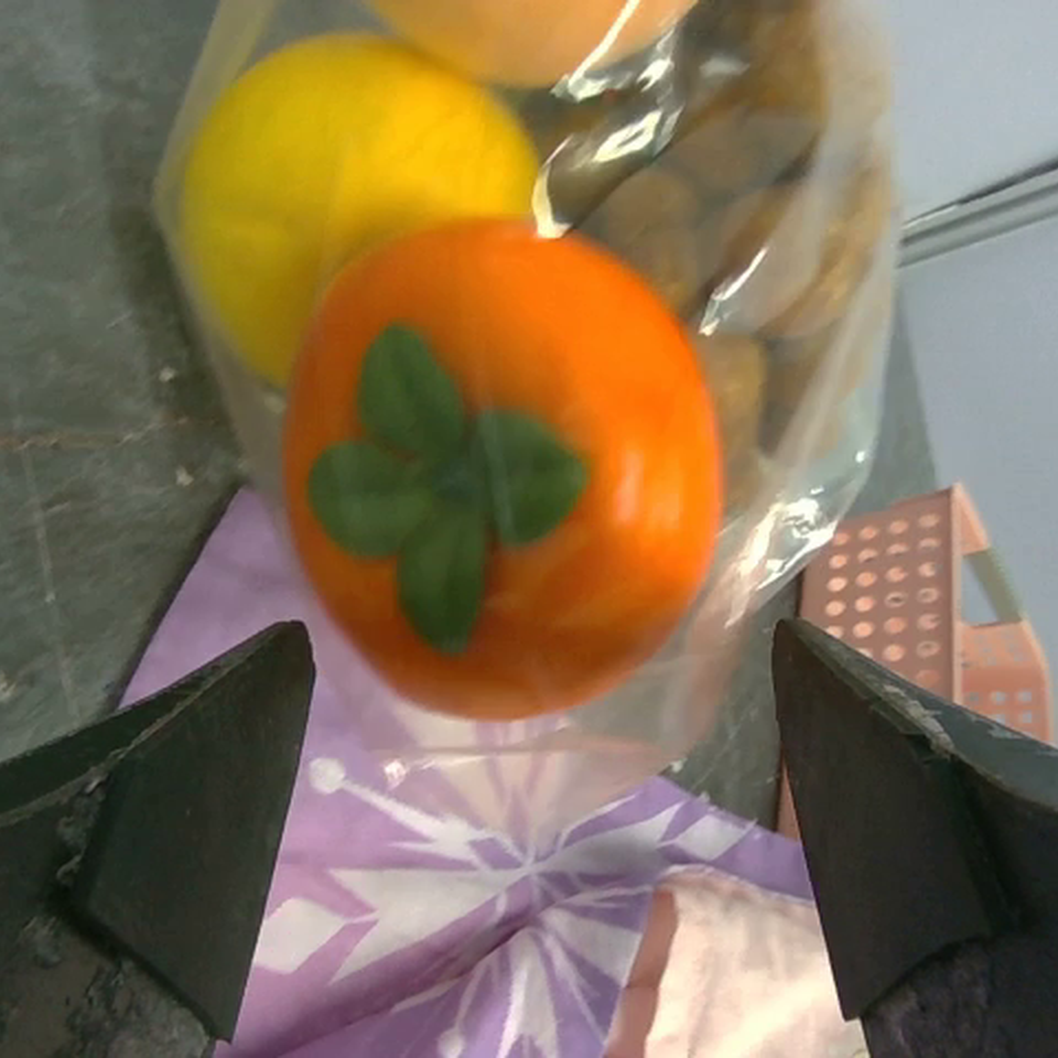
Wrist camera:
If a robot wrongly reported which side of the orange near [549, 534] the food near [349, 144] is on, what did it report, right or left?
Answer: right
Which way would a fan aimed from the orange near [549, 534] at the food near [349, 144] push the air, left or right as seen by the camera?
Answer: left
